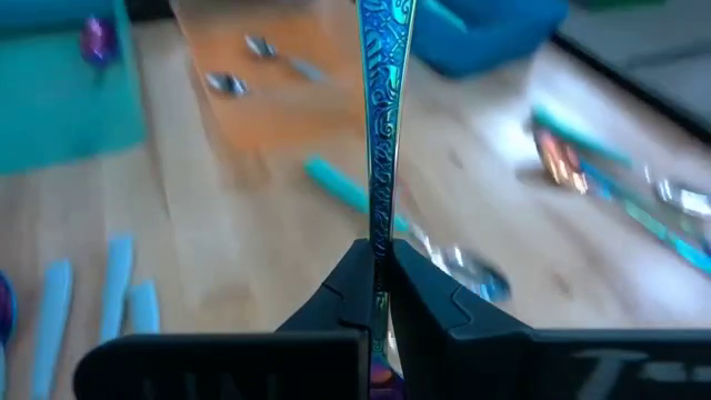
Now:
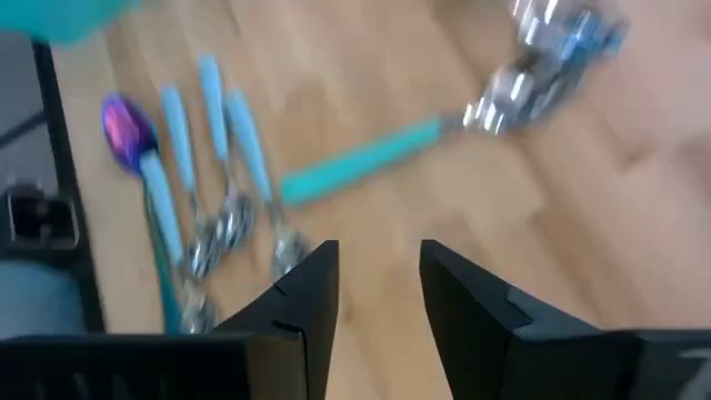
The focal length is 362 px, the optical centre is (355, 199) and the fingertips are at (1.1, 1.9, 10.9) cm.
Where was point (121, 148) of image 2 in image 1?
out of view
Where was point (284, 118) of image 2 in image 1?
[198, 314]
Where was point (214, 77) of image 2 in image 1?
[125, 261]
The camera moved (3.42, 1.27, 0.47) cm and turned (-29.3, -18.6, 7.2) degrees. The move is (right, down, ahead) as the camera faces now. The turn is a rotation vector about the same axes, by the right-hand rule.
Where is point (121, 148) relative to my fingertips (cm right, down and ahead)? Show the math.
Match in image 1: out of view, so can't triangulate
Depth by eye ≈ 27.9 cm
Right of the camera ≈ -18.2 cm
Down from the camera ≈ -4.0 cm
From the fingertips = (right, down, depth) − fingertips = (-18.2, -4.0, 27.9) − (1.1, 1.9, 10.9) = (-19.3, -5.9, 17.0) cm
Between the fingers? no
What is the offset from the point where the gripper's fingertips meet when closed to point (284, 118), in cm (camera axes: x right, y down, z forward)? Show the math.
Match in image 1: (198, 314)
Lens distortion: small
With the camera's turn undone = (198, 314) rotated by (29.3, 18.6, -7.2) degrees = (332, 131)
Disparity in x = 332 − 284 = 48 px
Pixels from centre = 332 − 355 = -23 px
Depth = (focal length × move right − pixels from centre × move ahead) ÷ disparity = (362 × 3.42 − (-23) × 0.47) ÷ 48 = (1238.04 − (-10.81)) ÷ 48 = 1248.85 ÷ 48 = 26.0 cm
Right of the camera = (x − centre x) × depth ÷ focal length = (284 − 355) × 26.0 ÷ 362 = -5.1 cm
Down from the camera = (y − centre y) × depth ÷ focal length = (118 − 199) × 26.0 ÷ 362 = -5.8 cm
From the fingertips = (right, down, depth) − fingertips = (-5.1, -5.8, 26.0) − (1.1, 1.9, 10.9) = (-6.2, -7.7, 15.1) cm
Between the fingers? no
